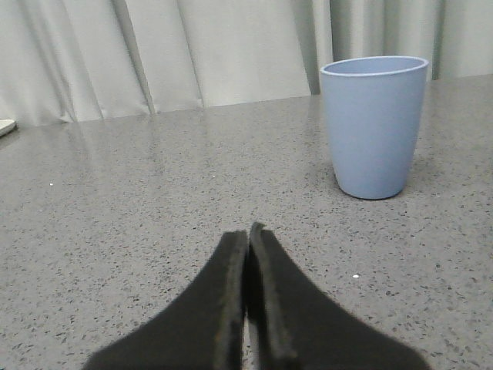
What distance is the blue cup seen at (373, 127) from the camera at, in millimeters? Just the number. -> 275
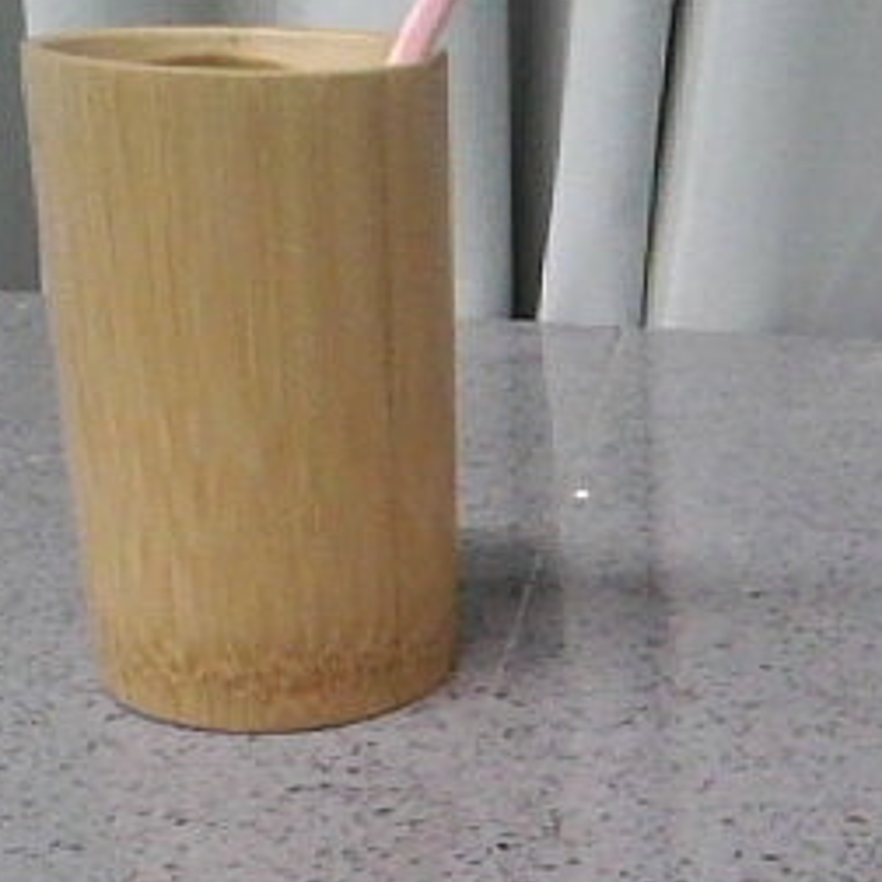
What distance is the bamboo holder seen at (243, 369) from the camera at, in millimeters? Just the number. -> 317
